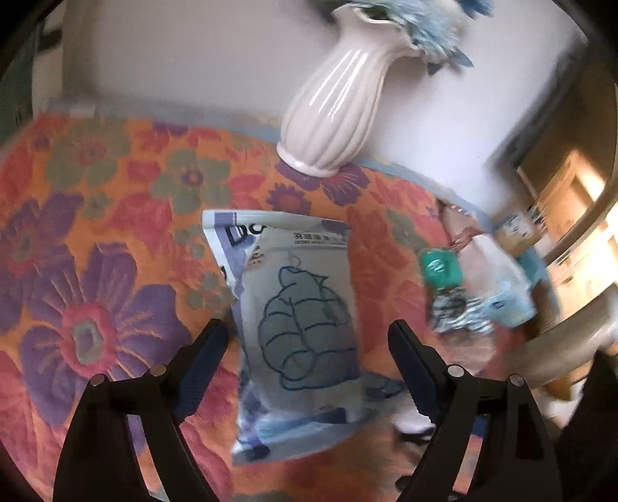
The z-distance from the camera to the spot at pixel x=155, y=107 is 189 millimeters.
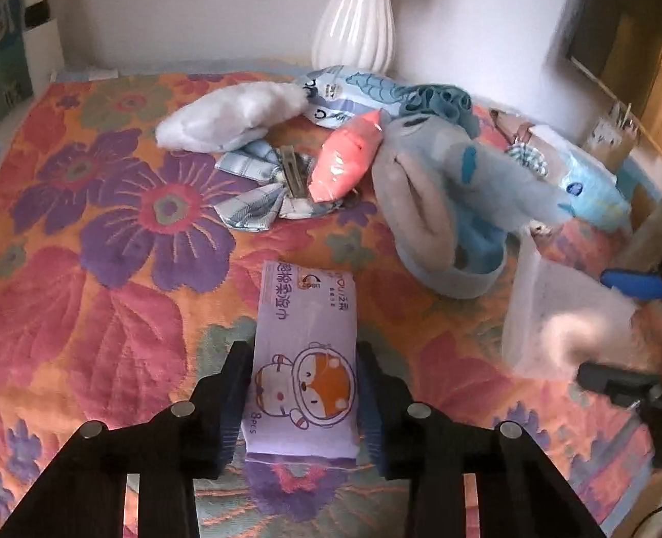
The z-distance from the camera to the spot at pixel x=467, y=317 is 158 millimeters.
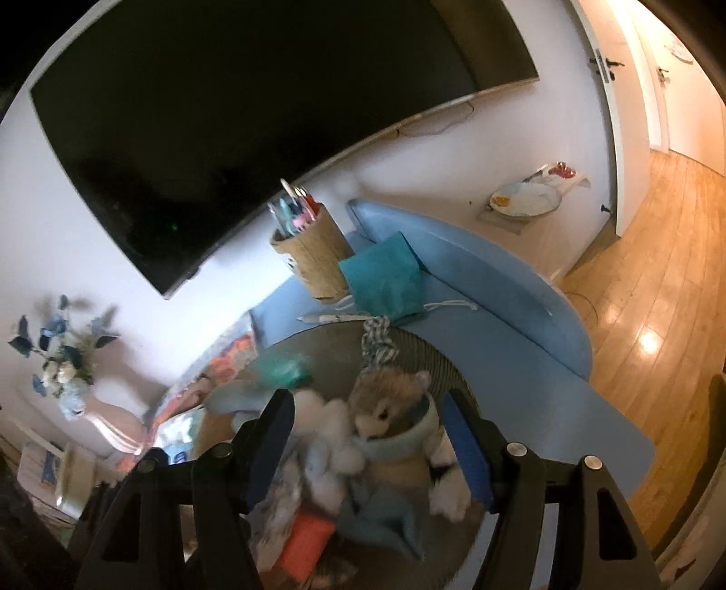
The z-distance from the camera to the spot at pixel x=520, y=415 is 198 millimeters.
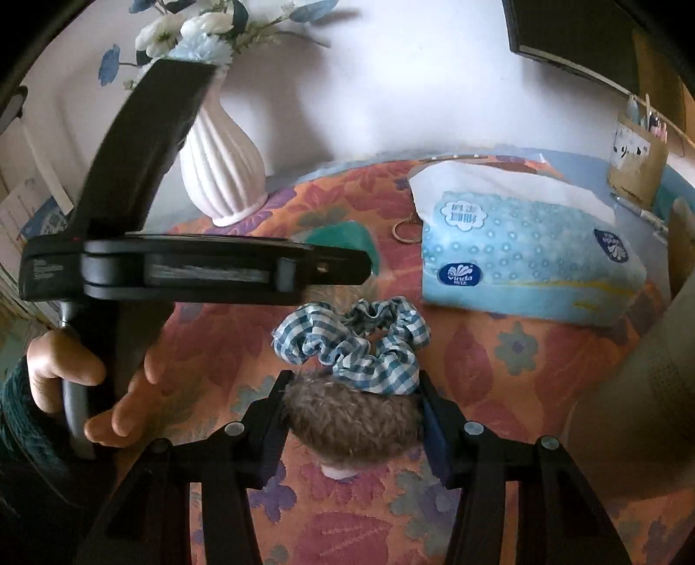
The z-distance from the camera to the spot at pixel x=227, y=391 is 142 millimeters.
